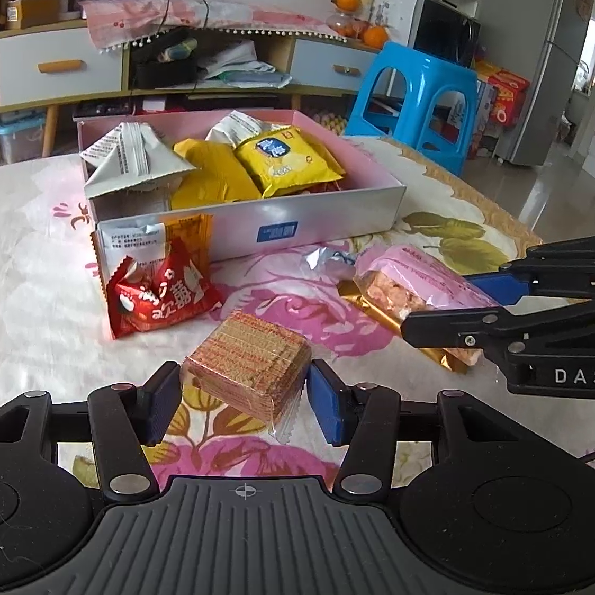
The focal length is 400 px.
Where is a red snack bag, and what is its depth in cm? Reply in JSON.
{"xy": [142, 302], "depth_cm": 20.9}
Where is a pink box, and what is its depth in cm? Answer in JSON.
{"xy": [245, 228], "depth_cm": 26.7}
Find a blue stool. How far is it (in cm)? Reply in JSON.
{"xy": [427, 75], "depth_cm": 98.4}
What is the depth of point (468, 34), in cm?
130.0
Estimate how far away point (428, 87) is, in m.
1.00
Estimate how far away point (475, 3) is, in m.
1.20
